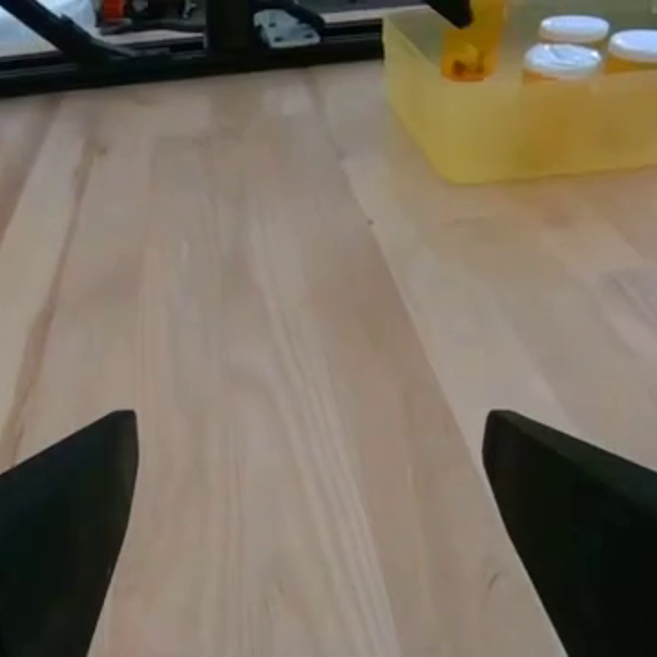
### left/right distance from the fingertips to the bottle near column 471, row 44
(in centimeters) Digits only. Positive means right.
14.0

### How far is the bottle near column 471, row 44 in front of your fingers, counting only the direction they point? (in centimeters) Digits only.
35.4

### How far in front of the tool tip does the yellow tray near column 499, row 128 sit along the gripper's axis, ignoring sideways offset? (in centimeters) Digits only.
29.6

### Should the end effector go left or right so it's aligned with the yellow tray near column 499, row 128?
right

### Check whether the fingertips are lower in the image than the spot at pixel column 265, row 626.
no

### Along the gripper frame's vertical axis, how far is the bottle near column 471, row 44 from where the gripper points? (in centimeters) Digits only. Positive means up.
9.9

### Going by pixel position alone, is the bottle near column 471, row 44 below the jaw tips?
no

